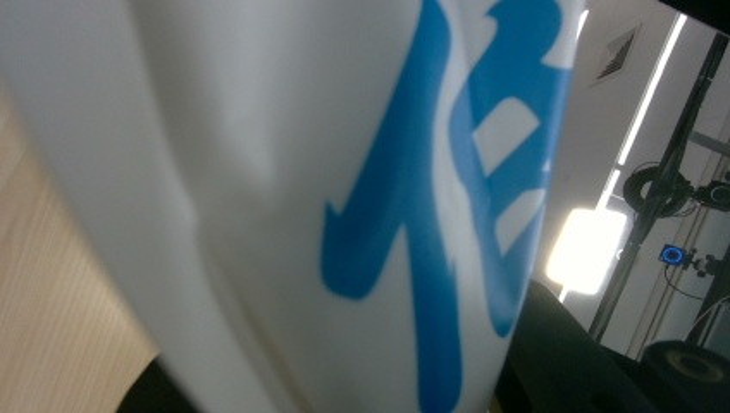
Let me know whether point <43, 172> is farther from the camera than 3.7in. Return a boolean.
true

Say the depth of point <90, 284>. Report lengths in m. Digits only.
0.242

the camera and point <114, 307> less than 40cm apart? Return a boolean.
true

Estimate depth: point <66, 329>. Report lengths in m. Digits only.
0.236

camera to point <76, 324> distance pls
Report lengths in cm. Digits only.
24.6

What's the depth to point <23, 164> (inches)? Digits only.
6.0

